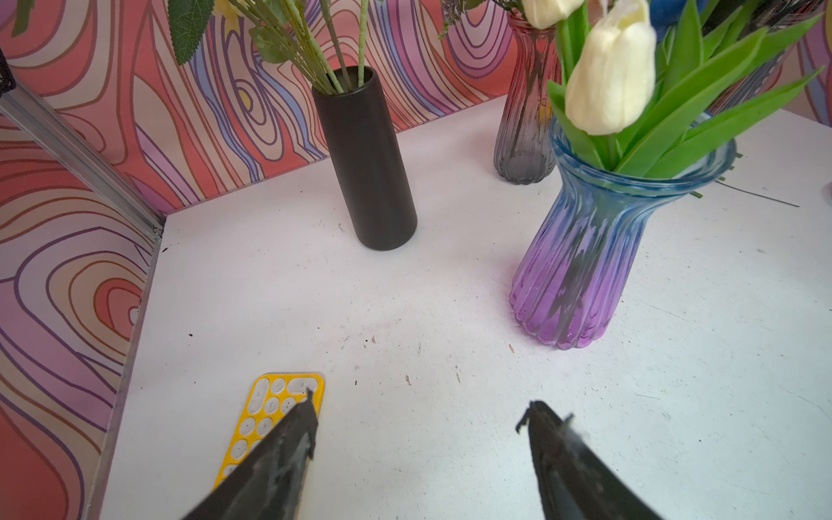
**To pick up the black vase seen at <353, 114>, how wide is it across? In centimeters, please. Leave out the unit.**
7.9

